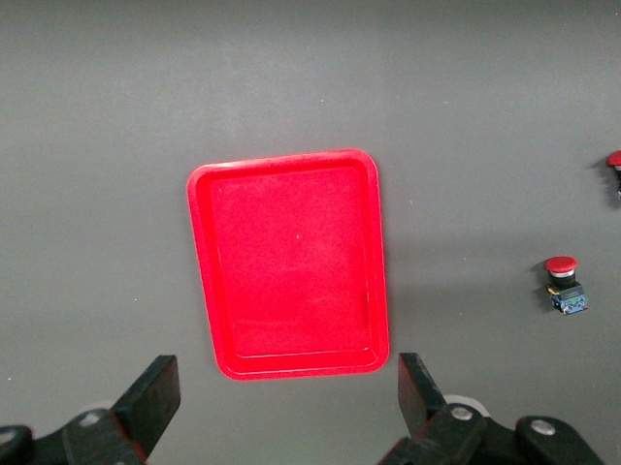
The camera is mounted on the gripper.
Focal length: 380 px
<question>how far in front of the tool tip is the red tray at (292, 262), along the approach</question>
<answer>40.0 centimeters</answer>
